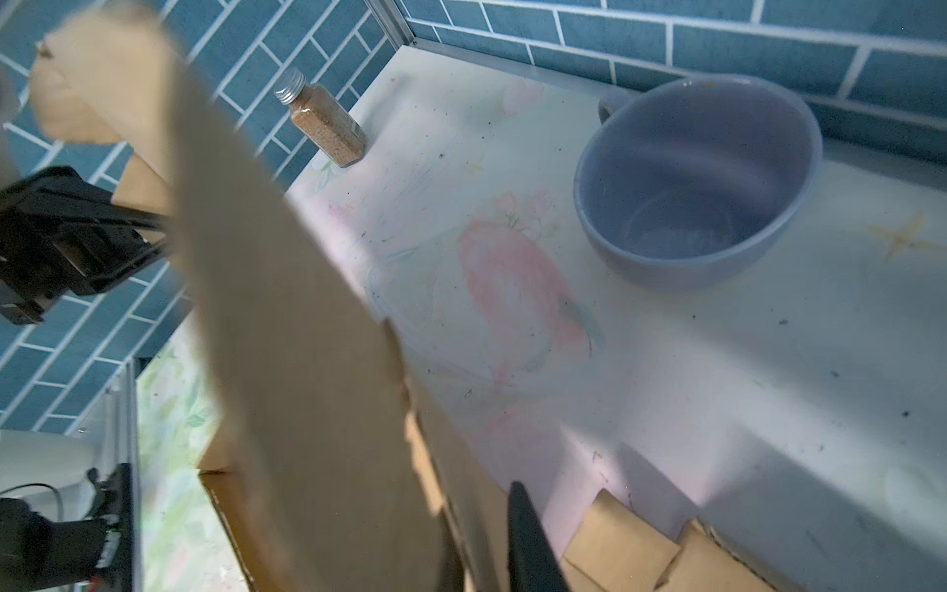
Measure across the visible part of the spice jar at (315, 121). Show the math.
Real size ~ 6.0 cm
Edges: (304, 133), (336, 101)
Apparent size = sqrt((336 - 304)**2 + (133 - 101)**2) = 45 px
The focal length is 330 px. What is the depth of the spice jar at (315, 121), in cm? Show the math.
Distance from the camera = focal length * real size / apparent size = 330 * 6.0 / 45 = 44.0 cm
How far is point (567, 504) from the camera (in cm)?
22.4
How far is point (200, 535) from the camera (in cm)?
37.0
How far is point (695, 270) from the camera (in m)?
0.172
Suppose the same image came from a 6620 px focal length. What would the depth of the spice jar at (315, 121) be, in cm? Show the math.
Distance from the camera = focal length * real size / apparent size = 6620 * 6.0 / 45 = 882.7 cm
